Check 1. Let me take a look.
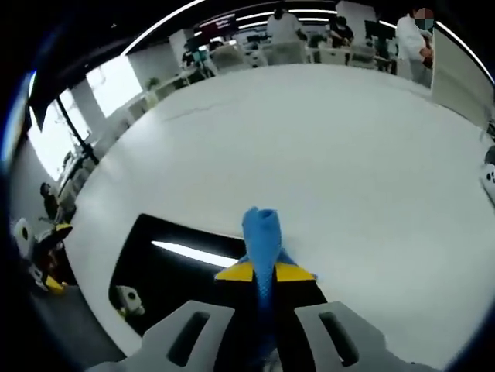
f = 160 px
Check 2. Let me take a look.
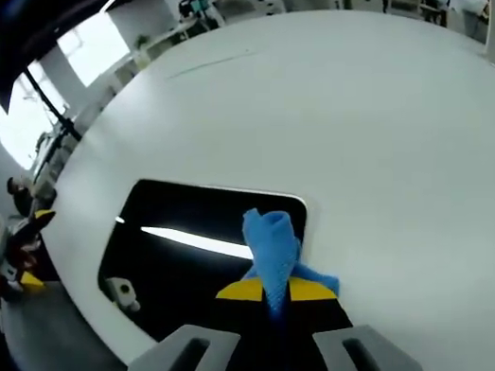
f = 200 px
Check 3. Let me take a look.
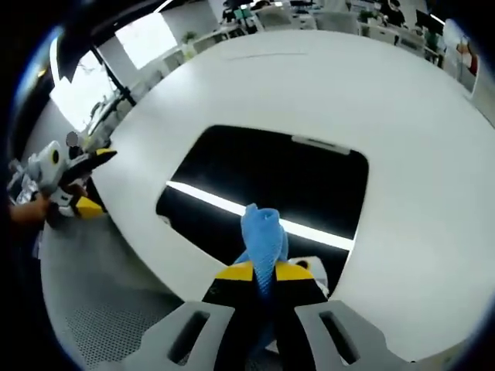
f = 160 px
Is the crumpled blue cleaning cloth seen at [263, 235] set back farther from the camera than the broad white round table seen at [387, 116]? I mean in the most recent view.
no
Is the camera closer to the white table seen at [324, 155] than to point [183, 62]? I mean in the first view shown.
yes
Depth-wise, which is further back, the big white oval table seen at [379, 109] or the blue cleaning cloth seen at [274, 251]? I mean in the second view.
The big white oval table, by depth.
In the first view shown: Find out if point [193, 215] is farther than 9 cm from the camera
yes
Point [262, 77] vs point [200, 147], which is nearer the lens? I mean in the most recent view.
Point [200, 147], it seems.
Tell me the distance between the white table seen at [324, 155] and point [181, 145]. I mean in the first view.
Roughly 28.2 cm.
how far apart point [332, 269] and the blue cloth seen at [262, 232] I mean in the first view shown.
Approximately 7.8 cm.
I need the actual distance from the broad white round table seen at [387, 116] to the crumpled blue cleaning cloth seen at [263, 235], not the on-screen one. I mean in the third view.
The distance is about 25.3 cm.
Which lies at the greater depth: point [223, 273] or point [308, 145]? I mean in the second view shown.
Point [308, 145] is the more distant one.
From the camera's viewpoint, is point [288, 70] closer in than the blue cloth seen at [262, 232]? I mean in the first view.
no
